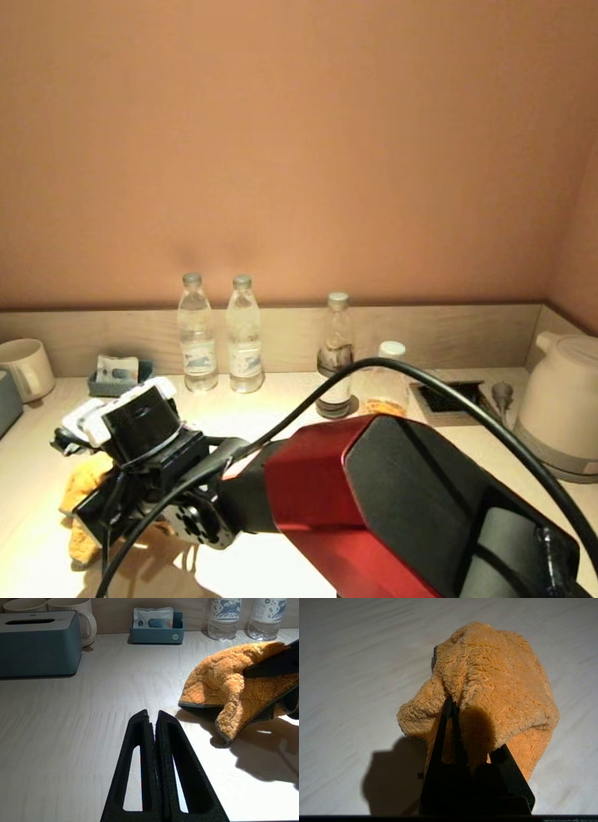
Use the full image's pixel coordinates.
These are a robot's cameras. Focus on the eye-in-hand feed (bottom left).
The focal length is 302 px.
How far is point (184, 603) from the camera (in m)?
0.677
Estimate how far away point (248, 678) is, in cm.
37.8
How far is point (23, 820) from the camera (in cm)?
32.0
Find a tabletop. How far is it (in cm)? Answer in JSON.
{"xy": [36, 746], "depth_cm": 41.2}
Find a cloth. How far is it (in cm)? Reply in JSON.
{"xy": [236, 682], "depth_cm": 37.8}
